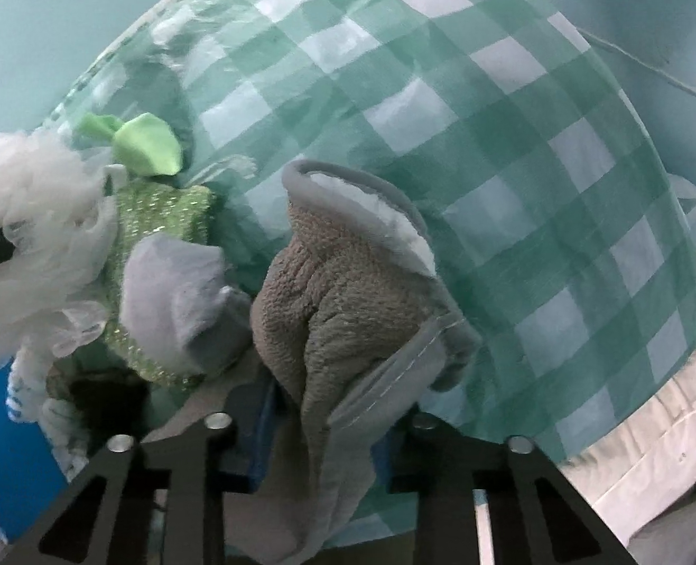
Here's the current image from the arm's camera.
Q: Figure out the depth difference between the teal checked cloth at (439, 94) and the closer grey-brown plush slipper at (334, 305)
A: Roughly 2.0 inches.
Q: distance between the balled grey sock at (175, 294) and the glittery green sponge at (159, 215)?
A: Roughly 2.7 inches.
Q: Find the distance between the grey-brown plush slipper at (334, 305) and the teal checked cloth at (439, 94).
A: Roughly 4.6 inches.
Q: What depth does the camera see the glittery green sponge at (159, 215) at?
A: Roughly 5.8 inches.
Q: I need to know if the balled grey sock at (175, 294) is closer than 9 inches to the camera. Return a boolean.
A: True
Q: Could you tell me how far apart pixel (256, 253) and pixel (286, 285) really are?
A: Roughly 2.6 inches.
